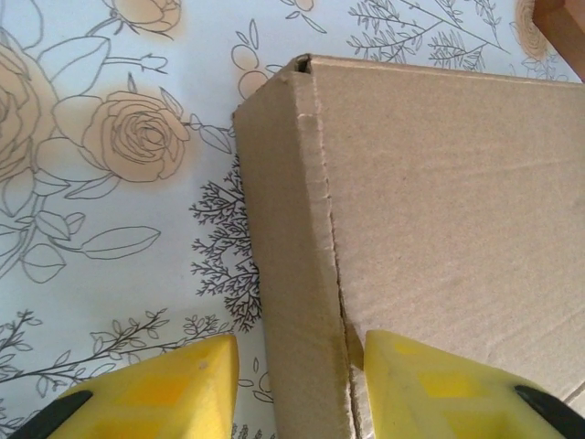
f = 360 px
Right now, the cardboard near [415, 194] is 5 centimeters from the gripper tips.
